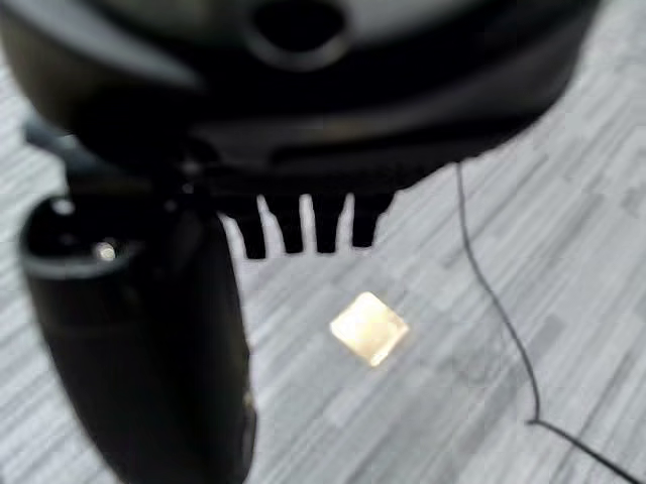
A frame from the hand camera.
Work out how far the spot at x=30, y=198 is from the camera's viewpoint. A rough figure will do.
0.97 meters, roughly.
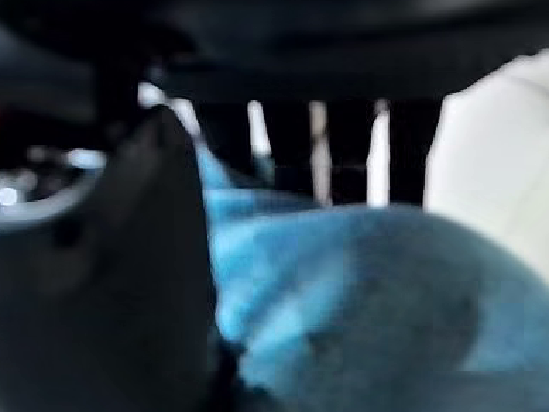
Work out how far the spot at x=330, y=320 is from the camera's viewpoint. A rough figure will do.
0.09 meters, roughly.
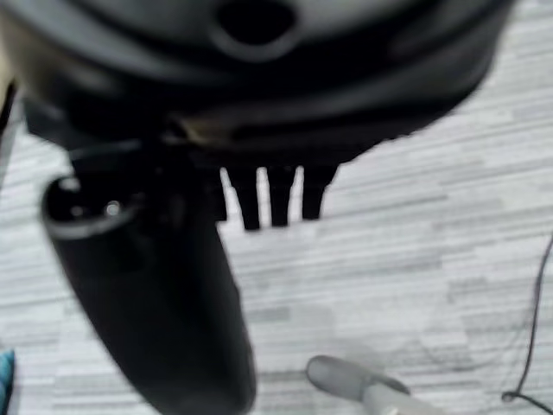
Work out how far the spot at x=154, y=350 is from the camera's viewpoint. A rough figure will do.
0.07 meters, roughly.
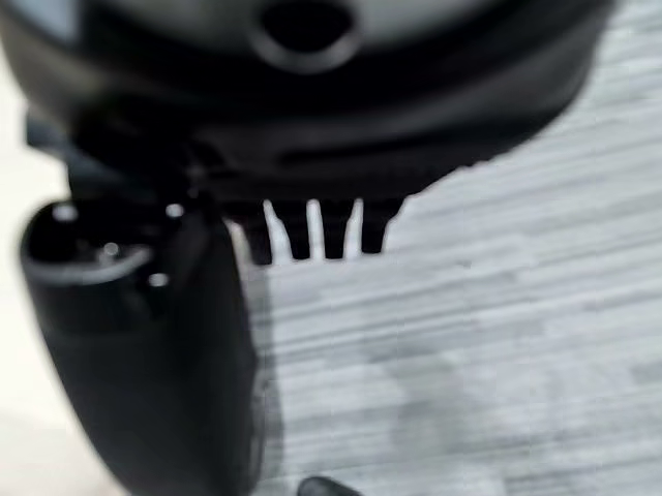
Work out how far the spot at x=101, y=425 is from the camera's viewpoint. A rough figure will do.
0.06 meters, roughly.
